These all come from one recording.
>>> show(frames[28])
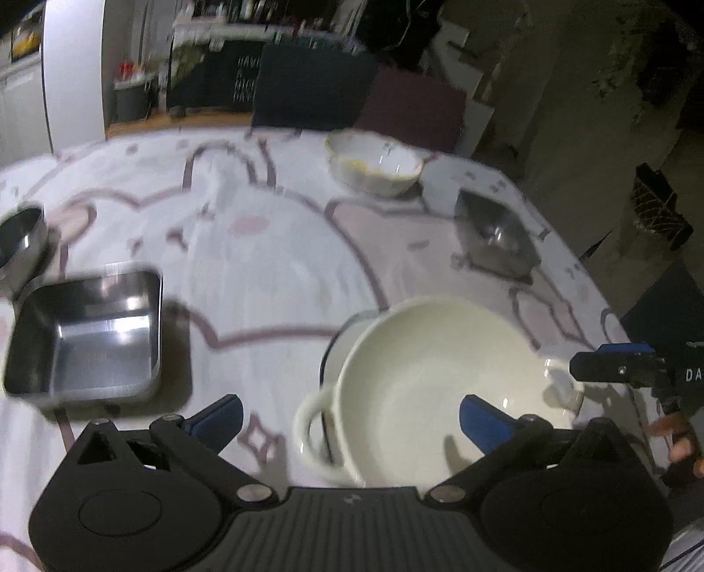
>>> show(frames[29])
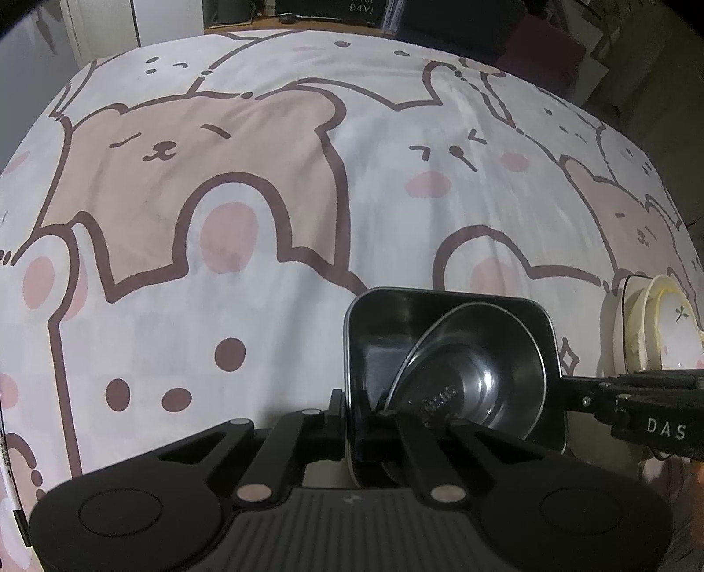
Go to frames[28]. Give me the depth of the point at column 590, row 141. The camera is separated from the point at column 590, row 141 by 1763 mm.
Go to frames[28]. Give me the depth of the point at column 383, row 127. The z-distance from the camera to the point at column 383, row 127 is 1681 mm.
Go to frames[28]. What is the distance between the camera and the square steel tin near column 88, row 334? The picture puts the square steel tin near column 88, row 334 at a depth of 209 mm.
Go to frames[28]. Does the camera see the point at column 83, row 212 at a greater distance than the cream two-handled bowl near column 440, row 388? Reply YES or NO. YES.
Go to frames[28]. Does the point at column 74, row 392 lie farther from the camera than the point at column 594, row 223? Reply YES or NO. NO.
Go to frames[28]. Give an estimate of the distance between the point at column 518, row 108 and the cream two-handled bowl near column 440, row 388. Going straight from the point at column 518, row 108 to the cream two-handled bowl near column 440, row 388 covers 3145 mm.
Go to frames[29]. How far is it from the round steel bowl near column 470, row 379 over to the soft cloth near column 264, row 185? The Euclidean distance from the round steel bowl near column 470, row 379 to the soft cloth near column 264, row 185 measures 204 mm.
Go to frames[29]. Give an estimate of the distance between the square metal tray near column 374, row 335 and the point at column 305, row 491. Measured point to point, the square metal tray near column 374, row 335 and the point at column 305, row 491 are 117 mm apart.
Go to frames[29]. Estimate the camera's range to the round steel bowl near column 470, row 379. The range from the camera to the round steel bowl near column 470, row 379 is 186 mm.
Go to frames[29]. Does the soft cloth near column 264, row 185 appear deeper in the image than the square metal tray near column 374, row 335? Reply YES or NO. YES.
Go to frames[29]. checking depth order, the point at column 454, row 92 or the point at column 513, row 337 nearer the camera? From the camera's viewpoint, the closer of the point at column 454, row 92 and the point at column 513, row 337 is the point at column 513, row 337.
